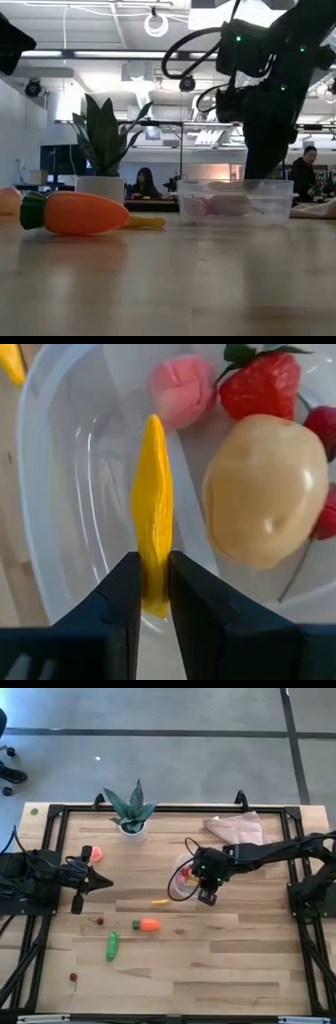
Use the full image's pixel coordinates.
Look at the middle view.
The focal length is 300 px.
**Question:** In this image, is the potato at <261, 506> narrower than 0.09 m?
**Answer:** Yes

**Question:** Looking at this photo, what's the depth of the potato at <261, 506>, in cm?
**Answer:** 10.4 cm

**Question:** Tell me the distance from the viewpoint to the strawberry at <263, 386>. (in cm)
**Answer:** 11.6 cm

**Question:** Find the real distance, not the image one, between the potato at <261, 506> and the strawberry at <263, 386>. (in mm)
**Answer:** 48 mm

